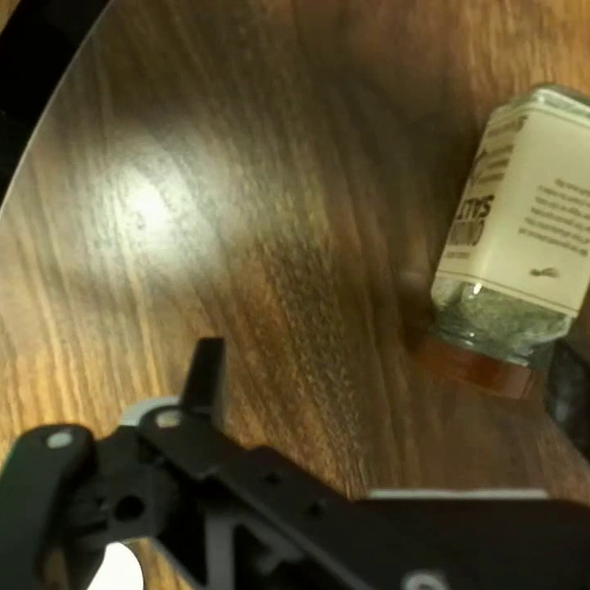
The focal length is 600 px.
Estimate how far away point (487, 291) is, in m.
0.20
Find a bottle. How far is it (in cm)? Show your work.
Pixel: (561, 140)
Edges: (483, 354), (578, 93)
Size in pixels = sqrt((578 - 483)**2 + (354 - 93)**2) = 278 px
Physical size ~ 9.3 cm
Distance from the camera = focal length * physical size / size in pixels = 600 * 9.3 / 278 = 20.1 cm
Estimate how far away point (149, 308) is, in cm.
24.1
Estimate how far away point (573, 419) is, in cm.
14.7
